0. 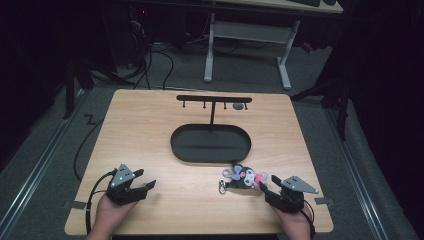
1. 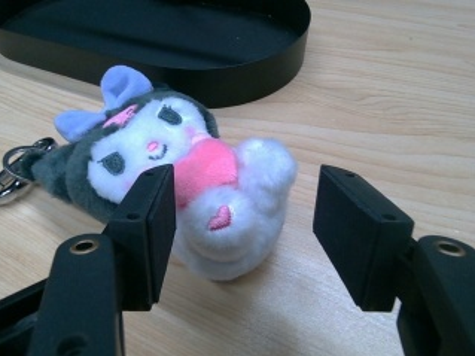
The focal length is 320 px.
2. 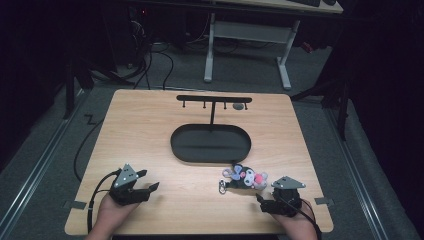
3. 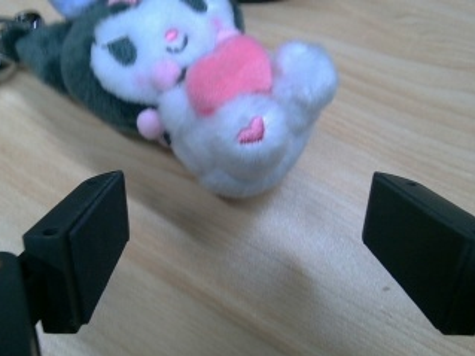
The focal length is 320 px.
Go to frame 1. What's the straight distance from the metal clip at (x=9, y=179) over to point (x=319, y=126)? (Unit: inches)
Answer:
~7.2 inches
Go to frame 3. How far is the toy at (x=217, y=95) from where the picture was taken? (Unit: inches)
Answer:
~3.7 inches
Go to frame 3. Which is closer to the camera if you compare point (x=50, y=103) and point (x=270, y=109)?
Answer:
point (x=270, y=109)
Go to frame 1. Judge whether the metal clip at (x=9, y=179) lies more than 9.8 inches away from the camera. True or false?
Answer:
false
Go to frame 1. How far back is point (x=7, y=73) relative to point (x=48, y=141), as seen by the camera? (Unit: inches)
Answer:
~2.5 inches
